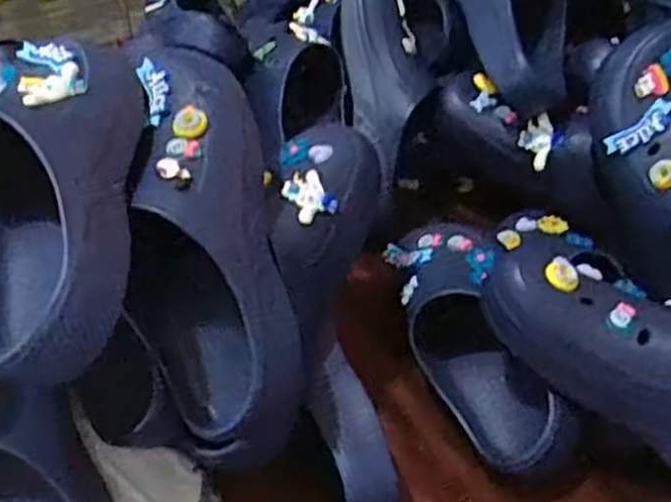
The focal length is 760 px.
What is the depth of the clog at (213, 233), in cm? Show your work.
Opposite edges: (156, 49), (242, 466)
True size ≈ 29.3 cm
Size in the image = √((242 - 156)² + (466 - 49)²) = 426 px
Depth = focal length × true size / size in the image = 760 × 29.3 / 426 = 52.3 cm
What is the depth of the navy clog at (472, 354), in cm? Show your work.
Opposite edges: (415, 229), (543, 478)
True size ≈ 23.7 cm
Size in the image = √((543 - 415)² + (478 - 229)²) = 280 px
Depth = focal length × true size / size in the image = 760 × 23.7 / 280 = 64.3 cm
